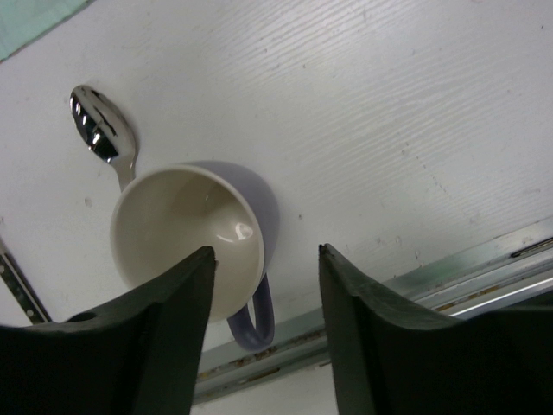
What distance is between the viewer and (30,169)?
289 mm

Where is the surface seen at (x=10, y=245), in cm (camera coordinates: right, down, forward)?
(-24.3, 3.3, 30.7)

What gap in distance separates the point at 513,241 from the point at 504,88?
108 millimetres

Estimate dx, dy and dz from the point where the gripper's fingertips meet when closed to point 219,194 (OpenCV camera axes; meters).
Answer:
(-0.041, -0.032, 0.116)

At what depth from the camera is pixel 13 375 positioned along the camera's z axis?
4.1cm

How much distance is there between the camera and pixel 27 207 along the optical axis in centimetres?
29.7

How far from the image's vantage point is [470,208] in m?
0.246

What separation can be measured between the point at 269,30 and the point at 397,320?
0.231 m

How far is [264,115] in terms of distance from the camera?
254 millimetres

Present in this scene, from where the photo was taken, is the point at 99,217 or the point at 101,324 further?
the point at 99,217

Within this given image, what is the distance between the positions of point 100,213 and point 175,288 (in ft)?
0.750

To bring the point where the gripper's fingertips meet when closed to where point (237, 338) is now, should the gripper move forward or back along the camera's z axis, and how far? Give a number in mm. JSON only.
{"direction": "forward", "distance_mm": 55}

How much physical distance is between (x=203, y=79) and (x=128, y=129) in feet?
0.228

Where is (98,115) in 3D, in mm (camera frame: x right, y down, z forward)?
(-131, -69, 247)

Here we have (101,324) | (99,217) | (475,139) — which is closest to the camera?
(101,324)

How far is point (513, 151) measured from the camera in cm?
23.5

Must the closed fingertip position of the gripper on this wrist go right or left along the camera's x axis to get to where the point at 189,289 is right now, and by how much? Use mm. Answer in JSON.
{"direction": "left", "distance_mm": 22}

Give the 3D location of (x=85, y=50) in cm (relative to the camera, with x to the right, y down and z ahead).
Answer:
(-15.0, -12.4, 26.3)

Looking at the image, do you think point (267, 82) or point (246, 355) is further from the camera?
point (246, 355)

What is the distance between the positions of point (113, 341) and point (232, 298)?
134mm

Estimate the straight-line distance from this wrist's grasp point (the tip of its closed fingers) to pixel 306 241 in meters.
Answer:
0.122

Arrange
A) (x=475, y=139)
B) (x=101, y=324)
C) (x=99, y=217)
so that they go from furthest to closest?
(x=99, y=217) > (x=475, y=139) > (x=101, y=324)

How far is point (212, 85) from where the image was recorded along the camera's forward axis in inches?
10.03

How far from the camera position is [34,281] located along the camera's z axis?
0.310m

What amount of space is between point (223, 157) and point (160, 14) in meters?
0.114

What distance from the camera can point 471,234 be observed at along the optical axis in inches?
9.81

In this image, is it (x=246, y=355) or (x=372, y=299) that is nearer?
(x=372, y=299)
